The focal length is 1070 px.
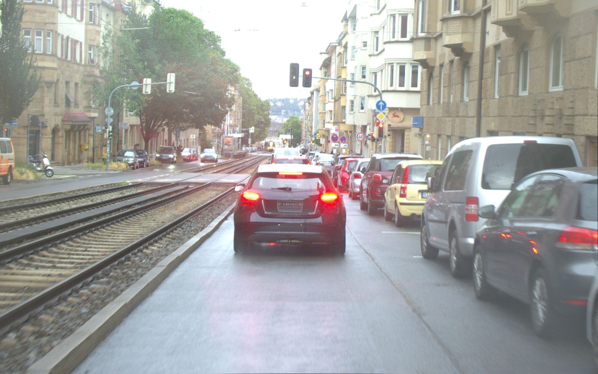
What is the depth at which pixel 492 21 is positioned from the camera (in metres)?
37.4

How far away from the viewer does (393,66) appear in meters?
78.5

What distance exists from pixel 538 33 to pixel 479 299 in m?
20.4

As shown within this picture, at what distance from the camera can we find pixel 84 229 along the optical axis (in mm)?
19998

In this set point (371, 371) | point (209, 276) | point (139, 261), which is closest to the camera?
point (371, 371)

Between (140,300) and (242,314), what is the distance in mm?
1075

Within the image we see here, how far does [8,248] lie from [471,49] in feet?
94.7

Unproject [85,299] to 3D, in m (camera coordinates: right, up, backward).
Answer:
(-2.32, -1.27, -11.69)

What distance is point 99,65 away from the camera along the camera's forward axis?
2944 inches

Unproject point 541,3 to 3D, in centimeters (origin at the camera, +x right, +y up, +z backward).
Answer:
(611, 447, -2668)

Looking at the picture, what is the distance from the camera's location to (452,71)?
48649 millimetres

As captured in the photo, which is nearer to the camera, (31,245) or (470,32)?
(31,245)

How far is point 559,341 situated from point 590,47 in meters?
17.2

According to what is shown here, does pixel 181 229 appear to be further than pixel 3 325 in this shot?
Yes

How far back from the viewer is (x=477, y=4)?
1562 inches

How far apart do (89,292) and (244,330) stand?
10.8 ft

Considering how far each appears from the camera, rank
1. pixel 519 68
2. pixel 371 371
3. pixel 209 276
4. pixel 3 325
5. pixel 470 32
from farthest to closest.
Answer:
pixel 470 32 > pixel 519 68 > pixel 209 276 > pixel 3 325 > pixel 371 371

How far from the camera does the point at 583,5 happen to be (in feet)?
84.4

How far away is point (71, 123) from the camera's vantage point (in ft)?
249

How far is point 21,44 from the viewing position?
47.9 metres

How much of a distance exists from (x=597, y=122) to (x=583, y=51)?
2177mm

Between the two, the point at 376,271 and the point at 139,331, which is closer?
the point at 139,331

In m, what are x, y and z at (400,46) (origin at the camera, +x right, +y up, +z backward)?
(6.84, 8.98, -70.55)
